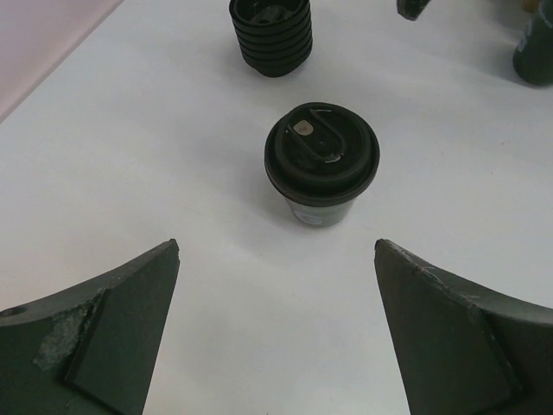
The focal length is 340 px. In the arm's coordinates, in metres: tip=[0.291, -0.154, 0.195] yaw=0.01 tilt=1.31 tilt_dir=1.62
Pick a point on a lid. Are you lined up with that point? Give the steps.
Lid: at (321, 150)
Going straight down, the gripper lands at: (304, 308)
Error right in the image ≈ 0.023 m
Error up in the image ≈ 0.098 m
Image right, in the arm's axes = (cos(yaw), sin(yaw)) = (cos(0.01), sin(0.01)) = (1.000, 0.010)
Image up, in the arm's axes = (-sin(yaw), cos(yaw)) = (-0.010, 1.000)
Move = error right · image right + error up · image up = 0.023 · (1.000, 0.010) + 0.098 · (-0.010, 1.000) = (0.022, 0.098) m
New position = tip + move = (0.291, -0.154) + (0.022, 0.098) = (0.313, -0.056) m
Length of the move = √(0.022² + 0.098²) = 0.100 m
Lined up (within 0.02 m)? 0.100 ≥ 0.02, so no
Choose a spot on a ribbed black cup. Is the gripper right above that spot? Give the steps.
Ribbed black cup: at (271, 28)
Going straight down, the gripper lands at: (304, 308)
Error right in the image ≈ -0.020 m
Error up in the image ≈ 0.275 m
Image right, in the arm's axes = (cos(yaw), sin(yaw)) = (cos(0.01), sin(0.01)) = (1.000, 0.010)
Image up, in the arm's axes = (-sin(yaw), cos(yaw)) = (-0.010, 1.000)
Move = error right · image right + error up · image up = -0.020 · (1.000, 0.010) + 0.275 · (-0.010, 1.000) = (-0.023, 0.275) m
New position = tip + move = (0.291, -0.154) + (-0.023, 0.275) = (0.268, 0.121) m
Length of the move = √((-0.023)² + 0.275²) = 0.276 m
Lined up (within 0.02 m)? 0.276 ≥ 0.02, so no
